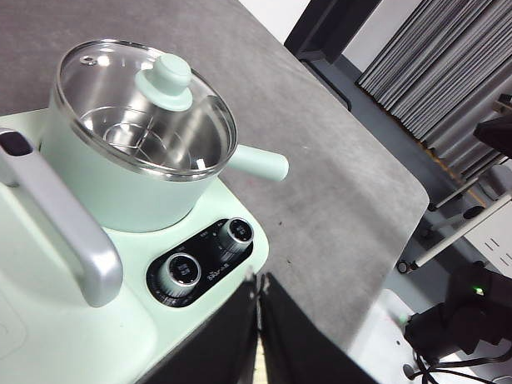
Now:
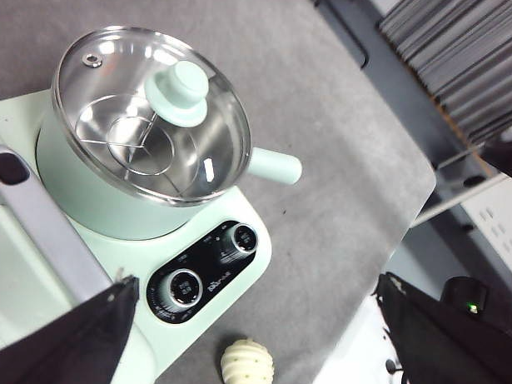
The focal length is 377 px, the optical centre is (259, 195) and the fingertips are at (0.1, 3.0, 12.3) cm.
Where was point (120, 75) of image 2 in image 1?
[115, 88]
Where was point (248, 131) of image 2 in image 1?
[233, 125]
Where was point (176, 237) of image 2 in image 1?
[174, 232]
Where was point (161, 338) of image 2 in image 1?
[162, 320]
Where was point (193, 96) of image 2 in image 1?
[177, 80]
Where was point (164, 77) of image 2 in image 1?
[151, 69]
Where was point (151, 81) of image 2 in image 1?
[141, 75]
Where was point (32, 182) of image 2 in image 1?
[36, 155]
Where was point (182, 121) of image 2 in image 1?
[171, 106]
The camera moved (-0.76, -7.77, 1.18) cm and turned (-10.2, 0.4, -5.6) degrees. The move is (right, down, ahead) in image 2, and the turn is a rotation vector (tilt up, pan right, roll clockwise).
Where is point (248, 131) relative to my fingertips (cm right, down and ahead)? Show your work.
Match in image 1: (233, 125)
Lens distortion: small
With the camera's turn undone = (233, 125) rotated by (10.2, -0.4, 5.6) degrees = (240, 50)
Parallax in y = 50 - 131 = -81 px
Pixels from centre = 50 - 195 = -145 px
Depth = (focal length * move down - pixels from centre * move ahead) / parallax = (377 * (-7.77) - (-145) * 1.18) / (-81) = (-2929.29 - (-171.1)) / (-81) = -2758.19 / (-81) = 34.1 cm
Right of the camera = (x - centre x) * depth / focal length = (248 - 259) * 34.1 / 377 = -1.0 cm
Down from the camera = (y - centre y) * depth / focal length = (131 - 195) * 34.1 / 377 = -5.8 cm
Offset = (right, down, depth) - fingertips = (-1.0, -5.8, 34.1) - (0.1, 3.0, 12.3) = (-1.1, -8.8, 21.8) cm
Would closing now pinch that exact spot? no
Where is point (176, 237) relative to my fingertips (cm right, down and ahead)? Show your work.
Match in image 1: (174, 232)
Lens distortion: small
With the camera's turn undone = (174, 232) rotated by (10.2, -0.4, 5.6) degrees = (171, 156)
Parallax in y = 156 - 237 = -81 px
Pixels from centre = 156 - 195 = -39 px
Depth = (focal length * move down - pixels from centre * move ahead) / parallax = (377 * (-7.77) - (-39) * 1.18) / (-81) = (-2929.29 - (-46.02)) / (-81) = -2883.27 / (-81) = 35.6 cm
Right of the camera = (x - centre x) * depth / focal length = (176 - 259) * 35.6 / 377 = -7.8 cm
Down from the camera = (y - centre y) * depth / focal length = (237 - 195) * 35.6 / 377 = 4.0 cm
Offset = (right, down, depth) - fingertips = (-7.8, 4.0, 35.6) - (0.1, 3.0, 12.3) = (-7.9, 1.0, 23.3) cm
Would closing now pinch that exact spot? no
